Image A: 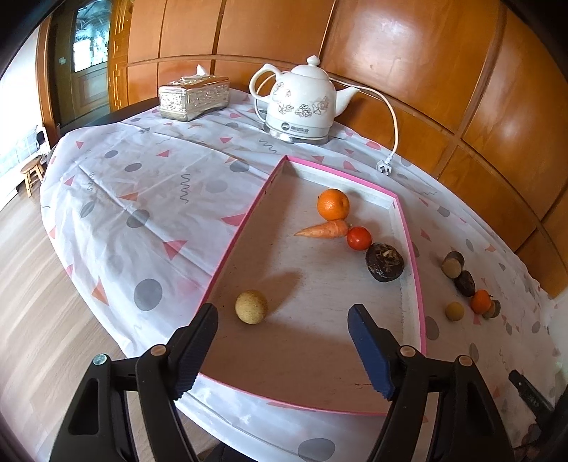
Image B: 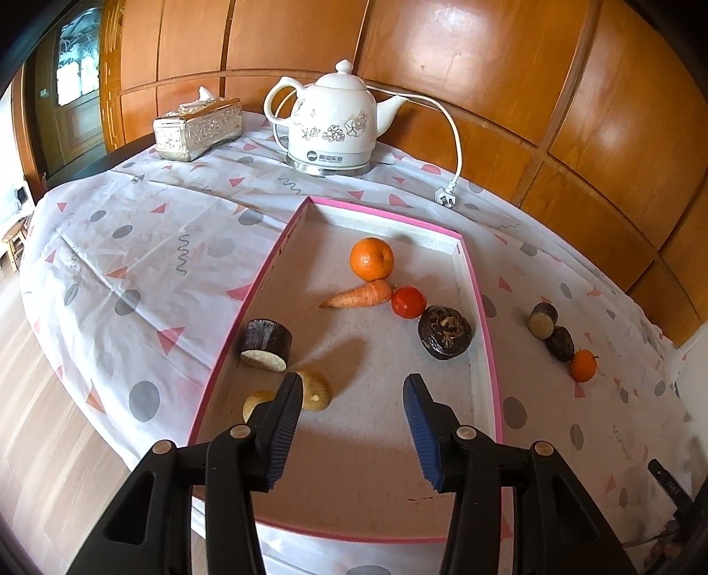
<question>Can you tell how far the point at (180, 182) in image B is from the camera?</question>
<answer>33.6 centimeters</answer>
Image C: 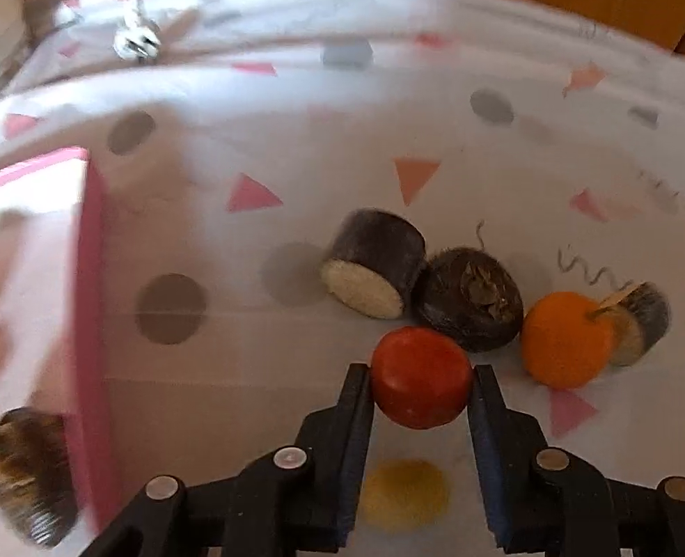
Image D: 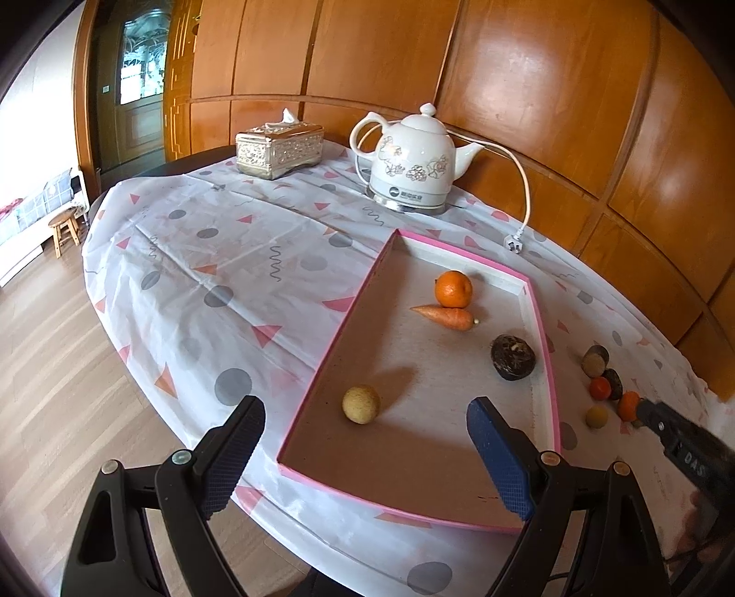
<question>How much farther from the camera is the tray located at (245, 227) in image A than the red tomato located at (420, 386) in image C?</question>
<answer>10.6 centimeters</answer>
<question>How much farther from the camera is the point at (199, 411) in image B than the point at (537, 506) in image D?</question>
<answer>7.8 centimeters</answer>
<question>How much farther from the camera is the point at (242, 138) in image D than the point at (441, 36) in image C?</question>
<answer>16.5 centimeters</answer>
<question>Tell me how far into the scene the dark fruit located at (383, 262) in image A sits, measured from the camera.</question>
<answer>21.0 centimeters</answer>
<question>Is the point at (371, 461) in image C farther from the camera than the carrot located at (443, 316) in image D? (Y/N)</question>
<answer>N</answer>
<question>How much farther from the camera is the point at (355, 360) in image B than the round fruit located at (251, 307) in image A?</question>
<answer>4.4 centimeters</answer>
